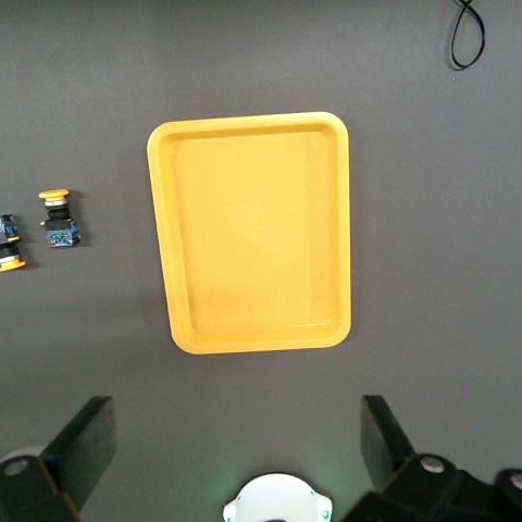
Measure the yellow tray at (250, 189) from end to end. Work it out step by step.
Real span ≈ 33.6 cm
Opposite edges: (246, 116), (259, 350)
Span in the image = √((259 − 246)² + (350 − 116)²) = 234 px
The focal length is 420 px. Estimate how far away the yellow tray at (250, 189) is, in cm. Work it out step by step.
Distance = focal length × real span ÷ span in the image = 420 × 33.6 ÷ 234 = 60.3 cm
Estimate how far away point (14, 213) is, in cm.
61.3
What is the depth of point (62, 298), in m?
0.65
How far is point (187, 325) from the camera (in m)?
0.64
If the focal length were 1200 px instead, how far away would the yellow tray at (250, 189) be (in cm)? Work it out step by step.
Distance = focal length × real span ÷ span in the image = 1200 × 33.6 ÷ 234 = 172.3 cm
